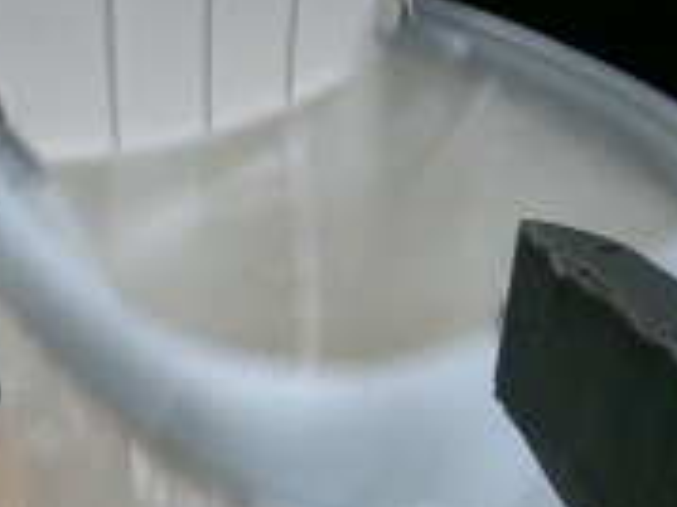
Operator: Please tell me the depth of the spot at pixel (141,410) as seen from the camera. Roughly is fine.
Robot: 130 mm
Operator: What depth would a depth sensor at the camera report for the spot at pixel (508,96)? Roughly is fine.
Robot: 272 mm
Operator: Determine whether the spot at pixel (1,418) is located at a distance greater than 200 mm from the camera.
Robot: No
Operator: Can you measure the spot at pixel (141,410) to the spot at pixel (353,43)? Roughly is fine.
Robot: 181 mm
